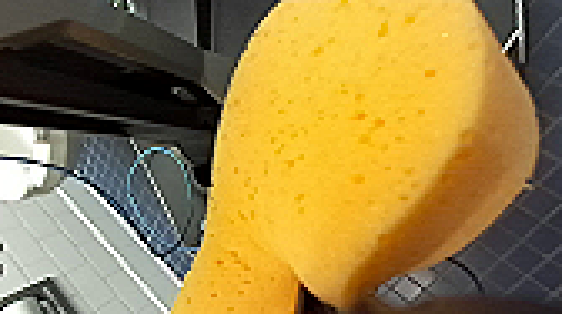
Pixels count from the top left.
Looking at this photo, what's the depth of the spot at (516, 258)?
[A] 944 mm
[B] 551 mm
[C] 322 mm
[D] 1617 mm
B
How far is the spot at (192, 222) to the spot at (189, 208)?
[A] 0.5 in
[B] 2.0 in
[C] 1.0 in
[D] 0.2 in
C
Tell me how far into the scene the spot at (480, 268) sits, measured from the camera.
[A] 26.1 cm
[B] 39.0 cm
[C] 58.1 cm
C
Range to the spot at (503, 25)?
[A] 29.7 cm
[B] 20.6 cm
A
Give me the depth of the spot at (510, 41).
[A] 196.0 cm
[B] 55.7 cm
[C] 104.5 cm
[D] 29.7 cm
D
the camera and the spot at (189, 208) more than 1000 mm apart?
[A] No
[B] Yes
A
